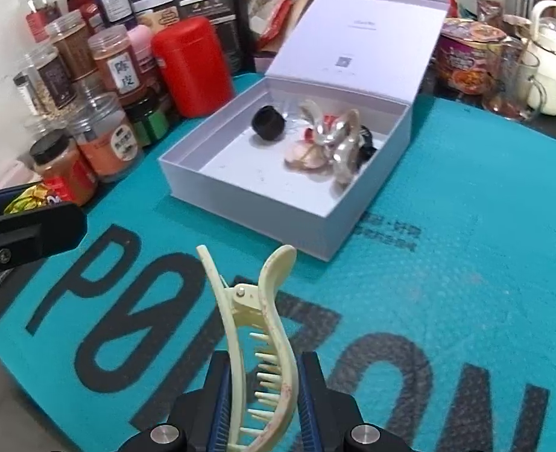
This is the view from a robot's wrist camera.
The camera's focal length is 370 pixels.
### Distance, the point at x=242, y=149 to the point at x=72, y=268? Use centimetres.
27

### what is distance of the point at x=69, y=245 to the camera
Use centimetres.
12

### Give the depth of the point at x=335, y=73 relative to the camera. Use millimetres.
472

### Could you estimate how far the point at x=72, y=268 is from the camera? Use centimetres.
39

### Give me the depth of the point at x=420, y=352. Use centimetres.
27

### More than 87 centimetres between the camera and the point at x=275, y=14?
No.

